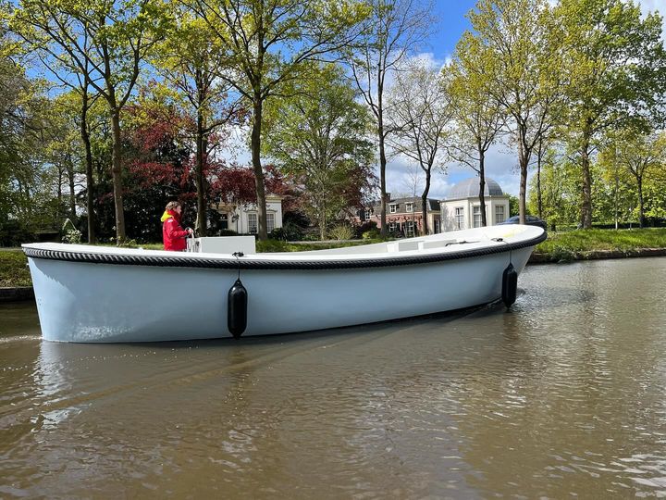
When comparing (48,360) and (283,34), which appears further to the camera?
(283,34)

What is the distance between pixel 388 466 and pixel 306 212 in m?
30.9

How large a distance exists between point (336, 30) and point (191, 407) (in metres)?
14.5

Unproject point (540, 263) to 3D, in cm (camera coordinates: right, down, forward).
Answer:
(726, 47, 1734)

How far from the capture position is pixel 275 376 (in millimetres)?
4461

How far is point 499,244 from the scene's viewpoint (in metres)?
7.71

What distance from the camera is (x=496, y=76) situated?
60.5ft

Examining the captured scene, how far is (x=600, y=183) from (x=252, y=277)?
5608 centimetres

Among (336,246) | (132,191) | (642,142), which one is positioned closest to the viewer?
(336,246)

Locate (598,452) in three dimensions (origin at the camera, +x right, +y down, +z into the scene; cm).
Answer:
(148, 113, 278)

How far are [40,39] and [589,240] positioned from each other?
20.7 meters

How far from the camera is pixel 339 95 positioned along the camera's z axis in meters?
32.8

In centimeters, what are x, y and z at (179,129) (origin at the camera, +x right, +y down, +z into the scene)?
(-580, -457, 1880)

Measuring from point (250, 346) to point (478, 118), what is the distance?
20117 millimetres

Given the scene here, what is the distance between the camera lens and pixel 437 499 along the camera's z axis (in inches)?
90.9

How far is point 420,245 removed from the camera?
28.3 feet

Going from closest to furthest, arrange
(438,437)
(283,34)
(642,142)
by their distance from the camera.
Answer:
(438,437)
(283,34)
(642,142)

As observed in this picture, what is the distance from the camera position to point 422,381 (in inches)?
167

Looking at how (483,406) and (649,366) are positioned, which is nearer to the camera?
(483,406)

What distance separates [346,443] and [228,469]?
718 mm

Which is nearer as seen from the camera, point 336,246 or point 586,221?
point 336,246

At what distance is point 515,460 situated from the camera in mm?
2693

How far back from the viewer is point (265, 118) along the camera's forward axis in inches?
766
